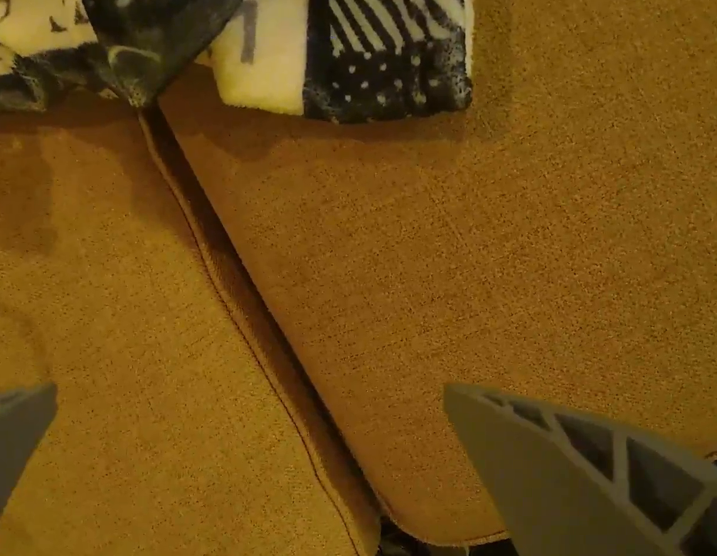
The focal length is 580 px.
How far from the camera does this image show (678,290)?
264mm

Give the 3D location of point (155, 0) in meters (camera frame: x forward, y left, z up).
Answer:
(0.193, 0.072, 0.102)

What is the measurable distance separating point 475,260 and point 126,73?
17.7 centimetres

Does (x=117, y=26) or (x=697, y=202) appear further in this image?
(x=697, y=202)

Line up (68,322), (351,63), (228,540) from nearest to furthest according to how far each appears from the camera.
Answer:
(351,63)
(68,322)
(228,540)

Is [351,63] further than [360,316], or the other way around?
[360,316]

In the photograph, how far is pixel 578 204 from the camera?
0.261 m

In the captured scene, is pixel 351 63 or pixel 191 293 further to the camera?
pixel 191 293

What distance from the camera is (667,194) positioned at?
0.254m

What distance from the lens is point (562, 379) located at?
285 mm

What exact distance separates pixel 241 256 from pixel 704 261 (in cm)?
22.7

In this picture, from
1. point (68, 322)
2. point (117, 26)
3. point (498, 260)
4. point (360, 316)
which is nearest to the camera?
point (117, 26)

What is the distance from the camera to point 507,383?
0.952 feet

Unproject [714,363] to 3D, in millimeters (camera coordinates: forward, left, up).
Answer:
(273, -167, -40)

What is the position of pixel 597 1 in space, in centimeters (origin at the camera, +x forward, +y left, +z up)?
(23.9, -10.4, 11.5)

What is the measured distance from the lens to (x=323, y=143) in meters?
0.275

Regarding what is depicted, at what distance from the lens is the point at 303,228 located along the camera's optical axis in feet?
0.953

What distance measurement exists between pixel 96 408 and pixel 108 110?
0.184m

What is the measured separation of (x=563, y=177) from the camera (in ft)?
0.849

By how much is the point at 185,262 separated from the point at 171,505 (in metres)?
0.153

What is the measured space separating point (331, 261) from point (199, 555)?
0.212 metres

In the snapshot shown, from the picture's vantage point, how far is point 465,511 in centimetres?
33.6

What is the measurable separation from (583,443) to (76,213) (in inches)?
12.15
